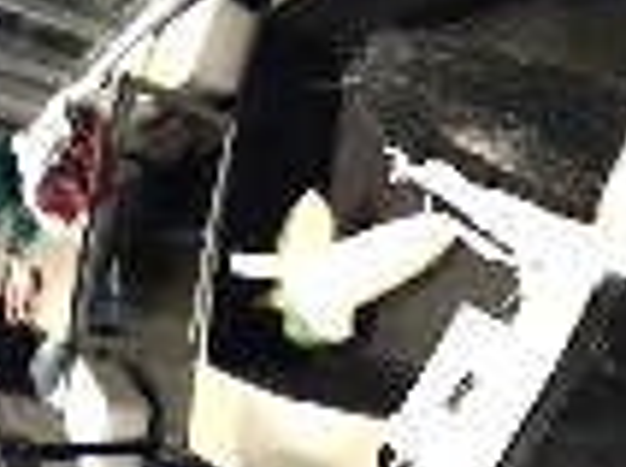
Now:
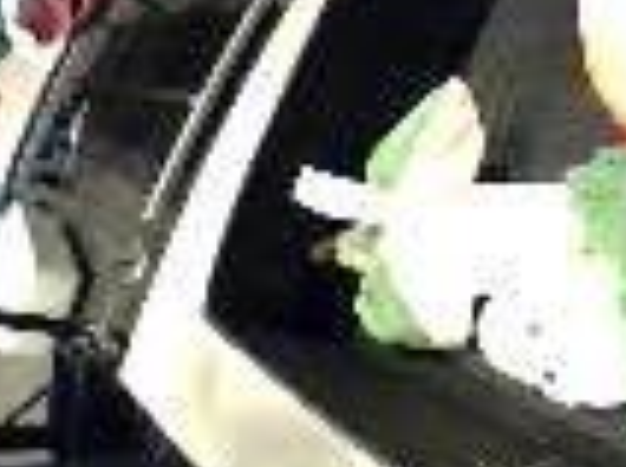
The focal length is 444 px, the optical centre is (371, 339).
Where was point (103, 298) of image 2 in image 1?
[173, 416]
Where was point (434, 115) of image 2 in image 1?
[293, 219]
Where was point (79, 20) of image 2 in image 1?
[92, 194]
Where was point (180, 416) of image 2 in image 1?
[222, 454]
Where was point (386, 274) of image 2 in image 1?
[293, 306]
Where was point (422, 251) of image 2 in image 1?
[308, 291]
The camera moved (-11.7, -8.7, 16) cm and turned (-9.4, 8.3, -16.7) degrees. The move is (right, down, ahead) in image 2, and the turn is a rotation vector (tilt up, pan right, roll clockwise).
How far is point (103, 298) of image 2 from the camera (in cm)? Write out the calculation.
Same point in image 1: (173, 416)
Lens distortion: too large to triangulate
Depth ≈ 173.3 cm
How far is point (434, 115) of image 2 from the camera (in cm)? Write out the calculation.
Same point in image 1: (293, 219)
Lens distortion: too large to triangulate
Depth ≈ 21.2 cm
